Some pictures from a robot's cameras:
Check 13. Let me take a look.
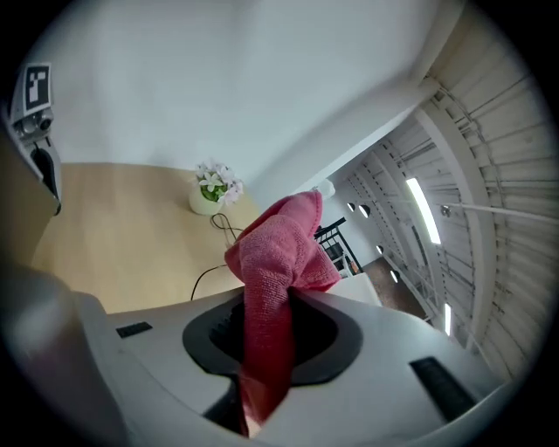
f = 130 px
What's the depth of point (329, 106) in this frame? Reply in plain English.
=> From the lens, point (329, 106) is about 65.6 cm away.
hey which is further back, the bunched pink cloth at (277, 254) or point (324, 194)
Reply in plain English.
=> From the camera's viewpoint, the farther of the bunched pink cloth at (277, 254) and point (324, 194) is point (324, 194).
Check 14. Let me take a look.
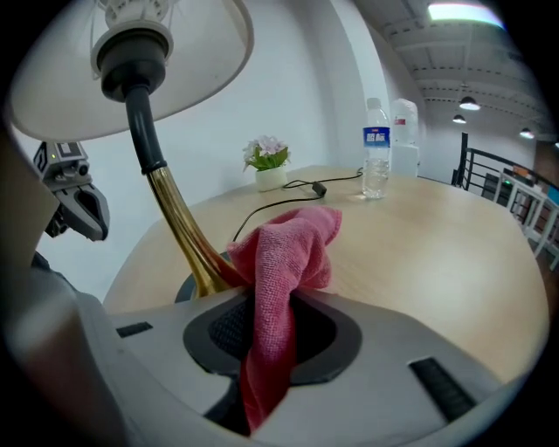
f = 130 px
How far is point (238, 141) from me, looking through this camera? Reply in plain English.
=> Point (238, 141) is at a depth of 60.2 cm.
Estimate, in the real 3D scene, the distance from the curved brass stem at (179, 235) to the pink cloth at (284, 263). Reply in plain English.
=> The segment joining the curved brass stem at (179, 235) and the pink cloth at (284, 263) has a length of 9.5 cm.
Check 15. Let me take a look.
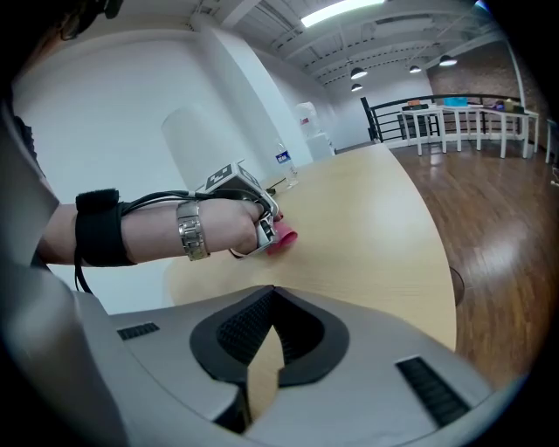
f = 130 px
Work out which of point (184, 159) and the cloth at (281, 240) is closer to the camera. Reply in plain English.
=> Weighing point (184, 159) against the cloth at (281, 240) for camera distance, the nearer is the cloth at (281, 240).
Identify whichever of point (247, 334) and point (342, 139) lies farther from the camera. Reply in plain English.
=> Between point (342, 139) and point (247, 334), the one that lies farther from the camera is point (342, 139).
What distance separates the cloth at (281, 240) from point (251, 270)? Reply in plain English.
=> The cloth at (281, 240) and point (251, 270) sit about 10.0 cm from each other.
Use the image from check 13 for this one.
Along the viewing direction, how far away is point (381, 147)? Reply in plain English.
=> The distance between the lens and point (381, 147) is 230.9 cm.
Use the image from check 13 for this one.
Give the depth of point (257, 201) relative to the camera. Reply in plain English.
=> Relative to the camera, point (257, 201) sits at a depth of 123.5 cm.
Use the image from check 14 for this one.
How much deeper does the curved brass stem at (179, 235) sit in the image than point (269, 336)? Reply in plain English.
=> With point (269, 336) set to zero depth, the curved brass stem at (179, 235) sits at 2.9 cm.
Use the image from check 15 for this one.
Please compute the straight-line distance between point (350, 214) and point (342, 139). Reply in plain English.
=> As the crow flies, point (350, 214) to point (342, 139) is 561.2 cm.
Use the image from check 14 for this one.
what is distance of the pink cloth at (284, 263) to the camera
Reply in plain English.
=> The distance between the lens and the pink cloth at (284, 263) is 9.2 cm.
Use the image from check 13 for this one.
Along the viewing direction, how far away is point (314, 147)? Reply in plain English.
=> Point (314, 147) sits 97.2 cm from the camera.
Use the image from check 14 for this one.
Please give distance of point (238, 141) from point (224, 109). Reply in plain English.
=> The straight-line distance between point (238, 141) and point (224, 109) is 18.2 cm.
